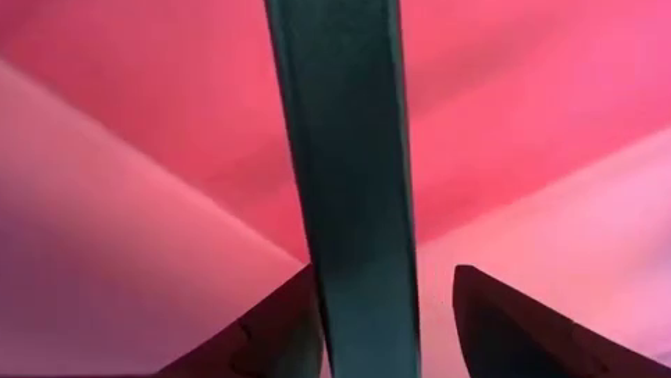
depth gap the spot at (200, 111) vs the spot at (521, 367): 4.7 centimeters
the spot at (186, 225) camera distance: 14.9 centimeters
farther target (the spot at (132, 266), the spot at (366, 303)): the spot at (132, 266)
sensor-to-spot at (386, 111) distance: 6.4 centimeters
